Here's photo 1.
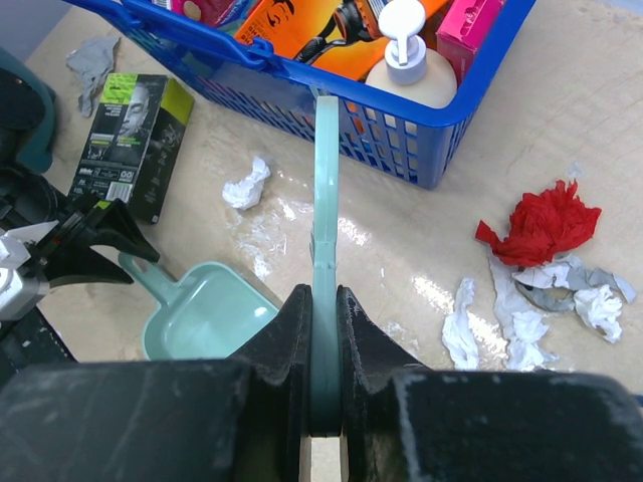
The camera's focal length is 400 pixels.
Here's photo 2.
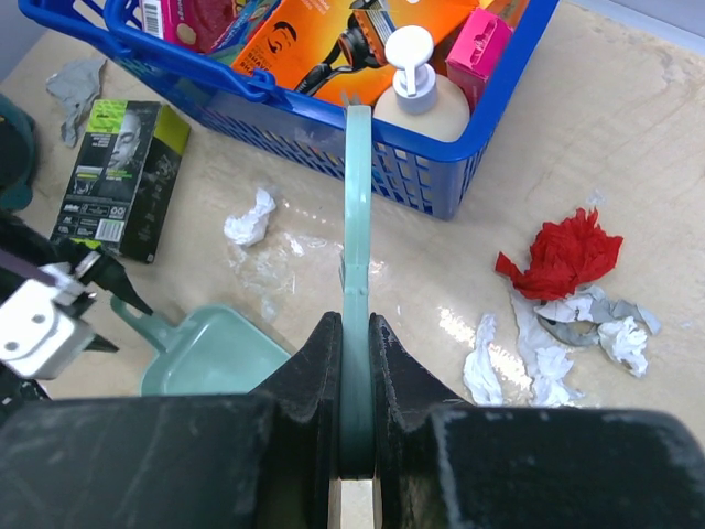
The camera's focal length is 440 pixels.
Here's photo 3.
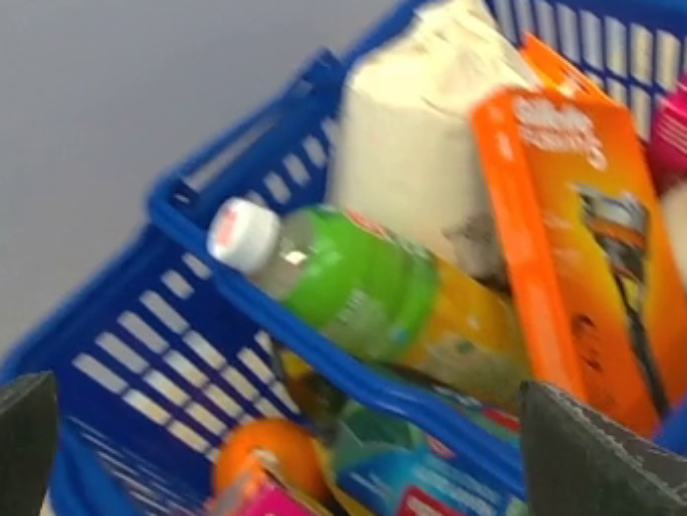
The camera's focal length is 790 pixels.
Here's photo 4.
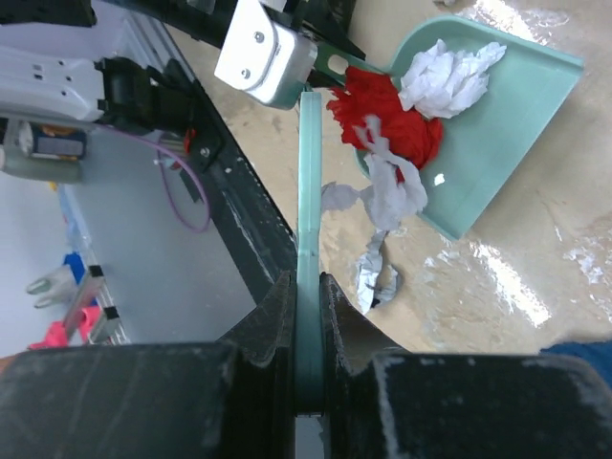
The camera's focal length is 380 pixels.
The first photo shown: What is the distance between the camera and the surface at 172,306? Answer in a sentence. The camera is separated from the surface at 172,306 by 46.3 centimeters.
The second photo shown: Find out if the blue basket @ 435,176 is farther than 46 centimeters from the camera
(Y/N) N
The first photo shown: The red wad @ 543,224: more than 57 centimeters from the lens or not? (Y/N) N
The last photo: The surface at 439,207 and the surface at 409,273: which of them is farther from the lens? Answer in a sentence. Between the surface at 439,207 and the surface at 409,273, the one lying at greater depth is the surface at 409,273.
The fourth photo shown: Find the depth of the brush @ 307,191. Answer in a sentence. The distance from the camera to the brush @ 307,191 is 15.7 centimeters.
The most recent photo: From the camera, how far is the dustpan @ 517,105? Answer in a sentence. The dustpan @ 517,105 lies at roughly 26.7 centimeters from the camera.
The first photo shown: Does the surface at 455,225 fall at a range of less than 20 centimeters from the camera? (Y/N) N
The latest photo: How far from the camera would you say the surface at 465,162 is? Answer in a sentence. The surface at 465,162 has a depth from the camera of 29.5 centimeters.
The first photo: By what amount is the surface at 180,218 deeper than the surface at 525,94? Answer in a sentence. Relative to the surface at 525,94, the surface at 180,218 is further back by 7.7 centimeters.
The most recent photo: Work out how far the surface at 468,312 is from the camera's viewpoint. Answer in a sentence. The estimated depth of the surface at 468,312 from the camera is 35.0 centimeters.
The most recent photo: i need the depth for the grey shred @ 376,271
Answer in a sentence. From where the picture was taken, the grey shred @ 376,271 is about 39.3 centimeters away.
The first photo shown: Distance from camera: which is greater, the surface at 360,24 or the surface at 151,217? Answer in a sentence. Between the surface at 151,217 and the surface at 360,24, the one that lies farther from the camera is the surface at 151,217.
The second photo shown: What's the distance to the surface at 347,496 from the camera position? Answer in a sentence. In camera coordinates, the surface at 347,496 has a depth of 39.8 centimeters.
